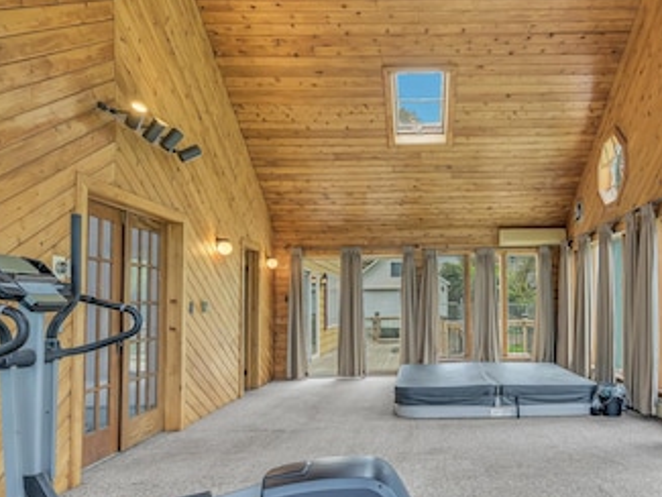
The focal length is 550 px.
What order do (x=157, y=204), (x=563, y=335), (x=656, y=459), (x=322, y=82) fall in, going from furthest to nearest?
(x=563, y=335), (x=322, y=82), (x=157, y=204), (x=656, y=459)

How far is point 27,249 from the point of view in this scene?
3435 mm

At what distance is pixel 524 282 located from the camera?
883 cm

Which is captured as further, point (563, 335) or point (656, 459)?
point (563, 335)

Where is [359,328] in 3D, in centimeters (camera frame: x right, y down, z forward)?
(51, 132, 886)

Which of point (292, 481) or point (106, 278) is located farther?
point (106, 278)

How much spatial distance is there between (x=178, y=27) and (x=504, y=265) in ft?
19.3

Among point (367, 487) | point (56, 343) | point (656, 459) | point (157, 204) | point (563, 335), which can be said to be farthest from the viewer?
point (563, 335)

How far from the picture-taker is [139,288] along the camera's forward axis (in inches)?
194

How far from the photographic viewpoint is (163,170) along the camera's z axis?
5.07m

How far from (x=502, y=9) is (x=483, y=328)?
15.6ft

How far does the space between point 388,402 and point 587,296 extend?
10.2 feet

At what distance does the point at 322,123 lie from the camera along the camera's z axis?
700cm

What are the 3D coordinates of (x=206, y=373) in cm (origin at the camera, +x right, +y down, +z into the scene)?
(-127, 134, 600)

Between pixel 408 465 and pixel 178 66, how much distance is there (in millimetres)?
4043

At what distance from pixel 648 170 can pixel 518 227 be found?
309cm

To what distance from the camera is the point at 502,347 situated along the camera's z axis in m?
8.62

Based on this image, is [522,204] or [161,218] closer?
[161,218]

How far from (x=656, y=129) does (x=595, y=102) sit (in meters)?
1.33

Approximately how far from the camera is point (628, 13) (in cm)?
556

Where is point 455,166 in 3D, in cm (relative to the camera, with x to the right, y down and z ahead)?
(173, -111, 745)

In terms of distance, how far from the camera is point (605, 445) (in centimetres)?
423

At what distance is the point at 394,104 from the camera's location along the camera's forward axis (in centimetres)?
679
